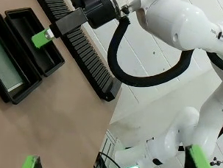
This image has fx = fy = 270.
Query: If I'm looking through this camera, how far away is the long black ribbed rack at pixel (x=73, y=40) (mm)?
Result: ~886 millimetres
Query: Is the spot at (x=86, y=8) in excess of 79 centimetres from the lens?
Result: No
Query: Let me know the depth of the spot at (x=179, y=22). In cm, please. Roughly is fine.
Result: ~46 centimetres
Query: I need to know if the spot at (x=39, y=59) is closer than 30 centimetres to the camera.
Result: No
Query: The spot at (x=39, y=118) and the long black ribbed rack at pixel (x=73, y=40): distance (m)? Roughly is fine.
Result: ~0.40 metres
